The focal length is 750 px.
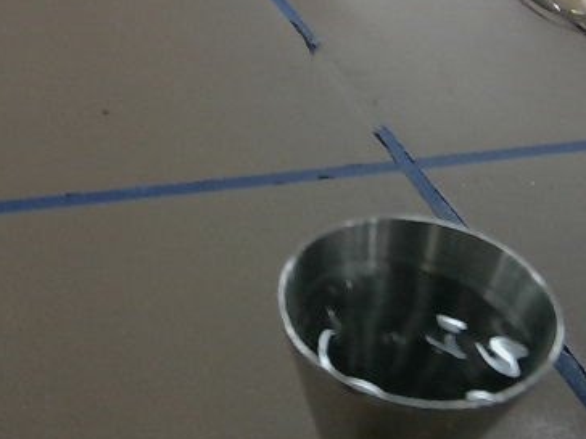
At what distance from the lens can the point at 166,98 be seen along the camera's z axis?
43.3cm

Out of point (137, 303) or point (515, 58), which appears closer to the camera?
point (137, 303)

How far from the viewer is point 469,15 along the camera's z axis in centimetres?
58.3

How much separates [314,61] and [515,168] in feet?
0.528

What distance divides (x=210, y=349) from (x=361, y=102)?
220 millimetres

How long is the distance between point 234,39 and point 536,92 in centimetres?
20.4

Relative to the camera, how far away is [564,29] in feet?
1.878

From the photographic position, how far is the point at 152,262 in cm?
31.3

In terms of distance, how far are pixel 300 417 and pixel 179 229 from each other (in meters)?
0.115

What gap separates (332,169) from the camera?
38.2 cm

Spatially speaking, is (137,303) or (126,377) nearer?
(126,377)

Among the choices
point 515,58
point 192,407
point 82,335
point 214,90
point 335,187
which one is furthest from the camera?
point 515,58

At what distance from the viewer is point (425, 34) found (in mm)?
544

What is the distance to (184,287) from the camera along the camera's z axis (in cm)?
30.2

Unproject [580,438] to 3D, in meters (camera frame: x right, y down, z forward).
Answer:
(0.098, 0.075, 0.249)

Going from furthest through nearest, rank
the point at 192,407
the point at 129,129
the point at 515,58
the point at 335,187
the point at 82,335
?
the point at 515,58, the point at 129,129, the point at 335,187, the point at 82,335, the point at 192,407

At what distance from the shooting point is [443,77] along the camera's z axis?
0.483m

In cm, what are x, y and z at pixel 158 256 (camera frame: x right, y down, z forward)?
(-5.6, 1.5, 31.7)

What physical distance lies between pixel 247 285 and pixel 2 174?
0.137m

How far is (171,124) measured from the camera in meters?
0.409

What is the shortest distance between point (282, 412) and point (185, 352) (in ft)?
0.143

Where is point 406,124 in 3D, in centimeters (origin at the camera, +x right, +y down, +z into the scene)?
(6.5, -5.5, 42.7)

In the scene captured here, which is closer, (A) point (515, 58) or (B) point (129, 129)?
(B) point (129, 129)
